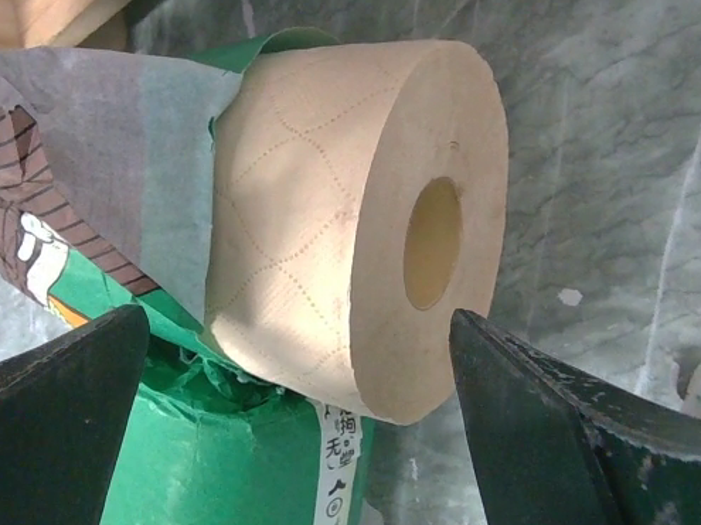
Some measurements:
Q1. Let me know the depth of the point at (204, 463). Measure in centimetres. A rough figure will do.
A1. 18

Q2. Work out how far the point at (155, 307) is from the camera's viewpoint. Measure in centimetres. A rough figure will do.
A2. 14

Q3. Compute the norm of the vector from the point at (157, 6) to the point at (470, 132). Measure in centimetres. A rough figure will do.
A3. 22

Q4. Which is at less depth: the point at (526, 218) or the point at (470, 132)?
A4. point at (470, 132)

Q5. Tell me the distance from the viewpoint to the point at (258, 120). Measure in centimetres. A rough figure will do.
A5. 15

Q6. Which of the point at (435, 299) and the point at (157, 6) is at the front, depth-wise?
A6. point at (435, 299)

